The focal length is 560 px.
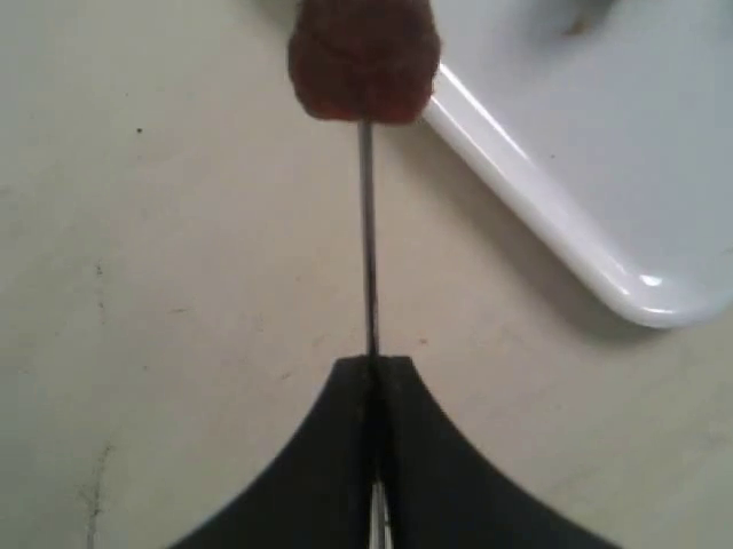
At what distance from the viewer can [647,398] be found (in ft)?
0.708

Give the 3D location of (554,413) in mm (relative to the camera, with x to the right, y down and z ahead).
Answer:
(73, 63, 216)

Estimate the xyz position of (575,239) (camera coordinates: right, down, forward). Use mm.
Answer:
(74, -3, 199)

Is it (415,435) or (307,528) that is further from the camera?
(415,435)

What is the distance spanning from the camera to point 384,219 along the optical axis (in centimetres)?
20.1

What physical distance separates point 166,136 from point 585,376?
6.91 inches

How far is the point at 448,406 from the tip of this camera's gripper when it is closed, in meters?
0.104

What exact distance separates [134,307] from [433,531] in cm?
17.1

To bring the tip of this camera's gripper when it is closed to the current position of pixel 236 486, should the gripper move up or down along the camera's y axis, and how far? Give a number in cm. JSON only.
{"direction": "down", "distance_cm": 6.0}

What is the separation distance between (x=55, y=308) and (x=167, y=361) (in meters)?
0.044

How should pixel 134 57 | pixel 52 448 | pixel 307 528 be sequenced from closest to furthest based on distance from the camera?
pixel 307 528
pixel 134 57
pixel 52 448

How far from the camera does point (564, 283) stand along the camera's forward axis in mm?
207

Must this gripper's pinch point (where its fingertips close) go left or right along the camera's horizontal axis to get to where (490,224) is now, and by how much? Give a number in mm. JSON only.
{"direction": "right", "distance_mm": 44}

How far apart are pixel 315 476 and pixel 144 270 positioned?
0.149 metres

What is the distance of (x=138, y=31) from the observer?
0.618 feet

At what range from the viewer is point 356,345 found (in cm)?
21.0

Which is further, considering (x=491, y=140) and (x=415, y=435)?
(x=491, y=140)

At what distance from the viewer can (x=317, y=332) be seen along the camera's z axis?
0.209 metres

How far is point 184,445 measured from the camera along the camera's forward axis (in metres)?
0.216

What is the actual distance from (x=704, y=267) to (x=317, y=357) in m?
0.145

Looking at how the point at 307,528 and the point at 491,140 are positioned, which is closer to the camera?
the point at 307,528

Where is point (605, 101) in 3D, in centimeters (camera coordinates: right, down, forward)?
(8.2, -5.1, 19.5)

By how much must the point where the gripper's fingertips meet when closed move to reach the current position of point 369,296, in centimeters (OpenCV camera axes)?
(0.0, -1.4, 8.6)

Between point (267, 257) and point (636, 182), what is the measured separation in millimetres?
133

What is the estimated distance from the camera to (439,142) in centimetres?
19.7

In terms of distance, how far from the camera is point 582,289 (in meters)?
0.208

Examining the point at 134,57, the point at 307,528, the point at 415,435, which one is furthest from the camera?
the point at 134,57
